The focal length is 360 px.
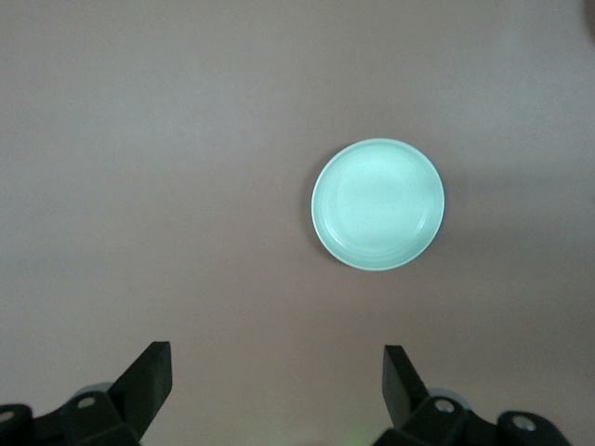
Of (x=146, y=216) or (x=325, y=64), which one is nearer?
(x=325, y=64)

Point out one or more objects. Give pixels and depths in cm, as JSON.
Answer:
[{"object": "green plate", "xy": [377, 203], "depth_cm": 56.2}]

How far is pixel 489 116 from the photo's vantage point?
0.538 m

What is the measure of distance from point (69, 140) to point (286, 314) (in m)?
0.439

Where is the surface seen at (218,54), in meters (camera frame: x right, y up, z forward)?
(-0.120, 0.252, 0.522)

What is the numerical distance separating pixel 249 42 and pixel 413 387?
52.6cm

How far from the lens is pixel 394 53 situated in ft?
1.709

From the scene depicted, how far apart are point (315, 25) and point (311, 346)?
19.95 inches

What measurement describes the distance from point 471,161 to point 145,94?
0.505 m

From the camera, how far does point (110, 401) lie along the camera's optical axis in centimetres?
10.6

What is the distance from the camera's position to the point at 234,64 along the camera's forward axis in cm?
52.5

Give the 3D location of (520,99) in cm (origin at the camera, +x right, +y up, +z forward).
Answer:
(32.8, 19.0, 53.3)

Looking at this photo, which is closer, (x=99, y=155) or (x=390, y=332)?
(x=99, y=155)

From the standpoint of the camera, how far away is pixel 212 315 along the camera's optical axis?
0.611m

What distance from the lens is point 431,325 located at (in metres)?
0.612

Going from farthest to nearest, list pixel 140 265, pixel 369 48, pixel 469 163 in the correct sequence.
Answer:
pixel 140 265 > pixel 469 163 > pixel 369 48

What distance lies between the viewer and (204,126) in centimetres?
54.5

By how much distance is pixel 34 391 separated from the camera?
646mm
